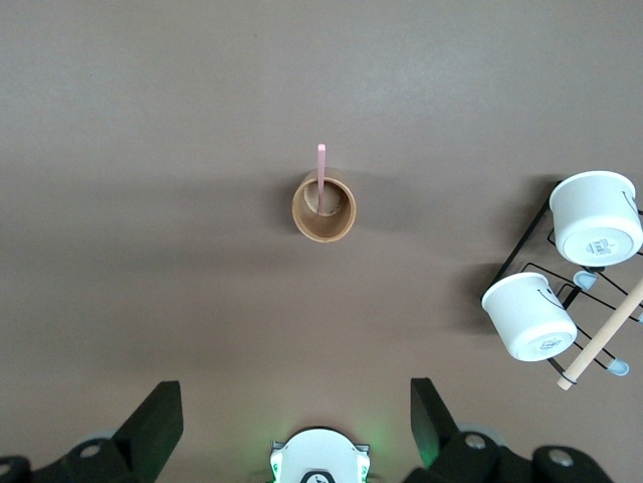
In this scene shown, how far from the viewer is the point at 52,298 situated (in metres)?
0.661

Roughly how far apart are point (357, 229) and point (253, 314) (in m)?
0.228

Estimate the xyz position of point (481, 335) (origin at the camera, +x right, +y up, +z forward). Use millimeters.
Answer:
(270, -158, 660)

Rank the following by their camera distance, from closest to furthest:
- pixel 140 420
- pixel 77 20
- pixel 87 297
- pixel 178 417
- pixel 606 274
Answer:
pixel 140 420 < pixel 178 417 < pixel 77 20 < pixel 606 274 < pixel 87 297

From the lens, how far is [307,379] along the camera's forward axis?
2.285 feet

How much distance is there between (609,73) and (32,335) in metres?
1.009

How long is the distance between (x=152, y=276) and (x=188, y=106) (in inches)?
11.07

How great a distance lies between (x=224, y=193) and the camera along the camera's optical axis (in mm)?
601

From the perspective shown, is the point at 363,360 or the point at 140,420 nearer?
the point at 140,420

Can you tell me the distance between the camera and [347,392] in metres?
0.702

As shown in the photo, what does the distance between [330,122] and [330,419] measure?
52.6 cm

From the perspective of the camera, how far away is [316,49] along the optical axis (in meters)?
0.538

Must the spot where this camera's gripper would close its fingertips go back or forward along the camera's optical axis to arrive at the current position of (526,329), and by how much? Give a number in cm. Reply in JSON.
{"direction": "forward", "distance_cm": 31.5}

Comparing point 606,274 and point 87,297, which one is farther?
point 87,297

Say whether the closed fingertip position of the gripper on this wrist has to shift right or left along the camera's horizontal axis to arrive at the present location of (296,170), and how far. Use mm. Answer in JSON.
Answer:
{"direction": "left", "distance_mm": 30}

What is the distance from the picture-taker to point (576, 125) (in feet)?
1.828

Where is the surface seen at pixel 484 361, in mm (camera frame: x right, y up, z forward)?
(281, -207, 676)

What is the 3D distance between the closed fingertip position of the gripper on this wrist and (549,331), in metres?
0.422

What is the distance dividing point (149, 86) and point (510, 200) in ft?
1.847

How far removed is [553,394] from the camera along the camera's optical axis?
692 mm

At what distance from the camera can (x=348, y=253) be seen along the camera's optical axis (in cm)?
62.4

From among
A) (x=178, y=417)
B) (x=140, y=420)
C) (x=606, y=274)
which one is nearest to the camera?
(x=140, y=420)

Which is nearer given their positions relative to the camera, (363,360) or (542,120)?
(542,120)

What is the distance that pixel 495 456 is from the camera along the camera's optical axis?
0.324 ft

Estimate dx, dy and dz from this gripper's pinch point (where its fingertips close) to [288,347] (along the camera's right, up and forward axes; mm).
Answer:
(-50, -122, 514)

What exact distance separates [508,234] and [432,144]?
0.622 feet

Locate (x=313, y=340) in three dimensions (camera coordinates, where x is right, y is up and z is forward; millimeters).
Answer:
(-17, -168, 672)
